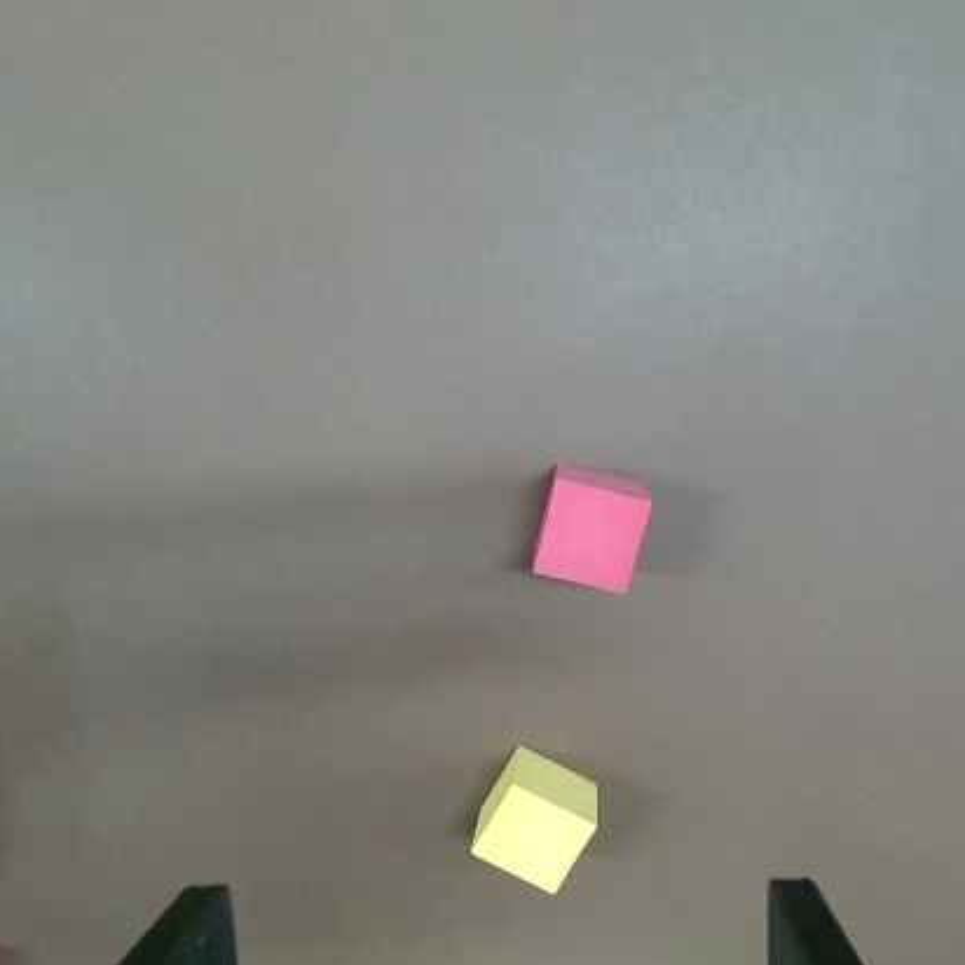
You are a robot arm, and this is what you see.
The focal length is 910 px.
**Question:** Tell me the sideways distance I'd have to cover to line up with the pink block seen at [596, 516]. Reply in plain English.
**Answer:** Seen from the wrist camera, the pink block seen at [596, 516] is offset from the fingertips by 3.4 cm to the right.

**Question:** camera image wise should i go up or down to be aiming at the pink block seen at [596, 516]
Reply in plain English.
**Answer:** To line up on the pink block seen at [596, 516], the camera view shows the gripper should go up.

**Question:** What's the distance between the gripper's fingertips and the yellow block seen at [539, 818]? Reply in plain English.
**Answer:** Distance from the fingertips to the yellow block seen at [539, 818]: 43.7 cm.

**Question:** How far forward until the jaws are level with the pink block seen at [596, 516]? Reply in plain English.
**Answer:** The forward distance from the fingertips along the gripper's axis to the pink block seen at [596, 516] is 38.2 cm.

